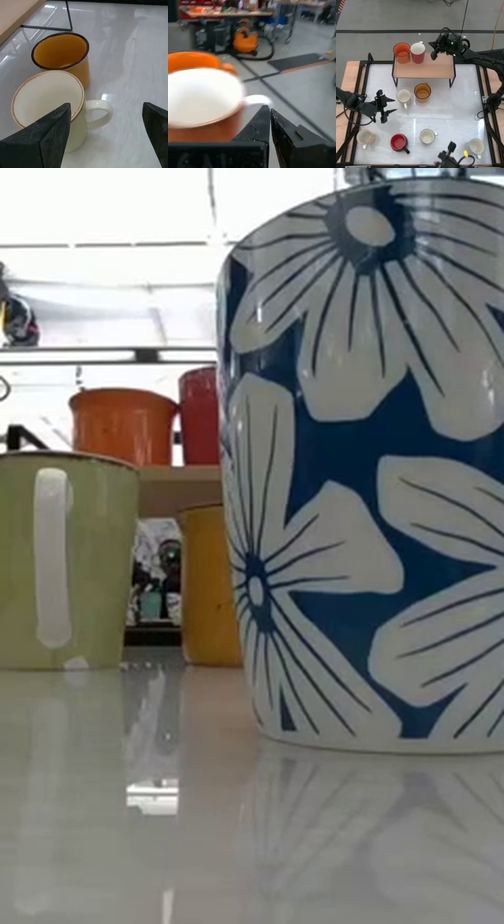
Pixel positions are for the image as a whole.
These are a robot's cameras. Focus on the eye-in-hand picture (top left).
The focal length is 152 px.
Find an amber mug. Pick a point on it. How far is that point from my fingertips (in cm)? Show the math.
Where the fingertips would meet: at (107, 111), depth ≈ 11.0 cm
Amber mug: at (61, 53), depth ≈ 35.0 cm
Ahead = object depth − fingertip depth = 35.0 − 11.0 = 24.0 cm
Right of the fingertips ≈ -8.4 cm
Down from the fingertips ≈ -9.3 cm
Straight-line distance = √(ahead² + right² + down²) = √(24.0² + (-8.4)² + (-9.3)²) = 27.1 cm
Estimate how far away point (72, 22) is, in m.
0.552
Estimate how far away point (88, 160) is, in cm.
25.8
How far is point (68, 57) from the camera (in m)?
0.359
